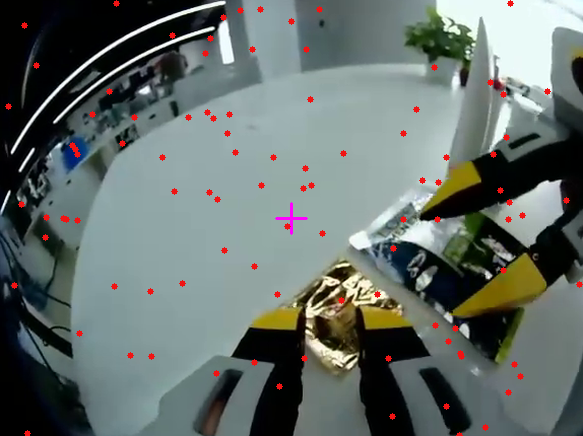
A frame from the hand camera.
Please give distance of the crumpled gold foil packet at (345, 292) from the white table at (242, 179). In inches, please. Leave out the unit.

7.4

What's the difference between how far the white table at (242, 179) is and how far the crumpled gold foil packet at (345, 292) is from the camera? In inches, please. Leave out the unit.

4.9

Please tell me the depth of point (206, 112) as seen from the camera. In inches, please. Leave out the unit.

24.6

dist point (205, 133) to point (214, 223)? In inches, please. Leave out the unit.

12.9

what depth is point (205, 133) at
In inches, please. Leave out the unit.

17.6

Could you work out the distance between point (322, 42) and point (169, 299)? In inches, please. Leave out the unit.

113.4

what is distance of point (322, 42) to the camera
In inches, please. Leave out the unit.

77.0

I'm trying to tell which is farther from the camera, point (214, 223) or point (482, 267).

point (214, 223)

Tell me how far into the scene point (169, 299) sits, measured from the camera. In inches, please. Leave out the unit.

6.4

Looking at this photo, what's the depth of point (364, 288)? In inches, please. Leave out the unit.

5.5

